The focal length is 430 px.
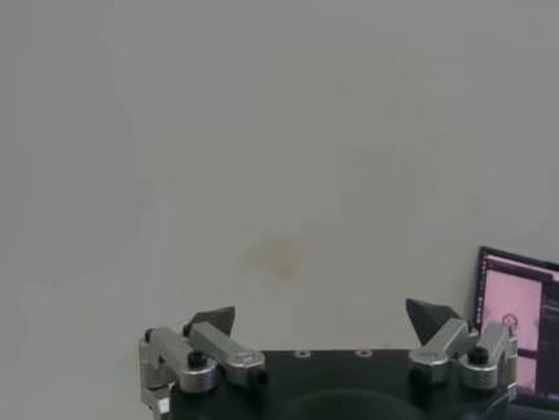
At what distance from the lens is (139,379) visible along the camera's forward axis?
62.2 cm

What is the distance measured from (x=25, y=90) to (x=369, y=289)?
603 millimetres

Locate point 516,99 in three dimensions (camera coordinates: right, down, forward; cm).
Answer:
(42.3, -19.7, 73.3)

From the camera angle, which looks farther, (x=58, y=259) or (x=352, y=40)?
(x=352, y=40)

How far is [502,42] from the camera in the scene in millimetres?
735

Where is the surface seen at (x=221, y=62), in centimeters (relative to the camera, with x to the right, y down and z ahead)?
(-8.7, -22.5, 65.9)

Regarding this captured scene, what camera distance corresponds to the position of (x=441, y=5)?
2.381ft

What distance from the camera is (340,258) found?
67.3 cm

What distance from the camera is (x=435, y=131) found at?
70.5 cm

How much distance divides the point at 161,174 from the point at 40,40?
271mm

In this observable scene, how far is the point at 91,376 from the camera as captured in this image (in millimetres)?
612

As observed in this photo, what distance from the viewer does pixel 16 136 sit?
2.099 feet

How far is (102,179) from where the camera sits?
0.625 meters

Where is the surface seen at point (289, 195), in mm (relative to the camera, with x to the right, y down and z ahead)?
(16, -23, 663)

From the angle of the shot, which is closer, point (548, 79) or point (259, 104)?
point (259, 104)

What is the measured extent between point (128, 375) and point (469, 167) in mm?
630

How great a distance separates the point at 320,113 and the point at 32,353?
1.773 feet

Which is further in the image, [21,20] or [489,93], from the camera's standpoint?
[489,93]

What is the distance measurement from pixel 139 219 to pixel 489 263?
0.571m

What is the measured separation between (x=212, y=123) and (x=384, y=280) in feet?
1.202

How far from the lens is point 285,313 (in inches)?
25.83
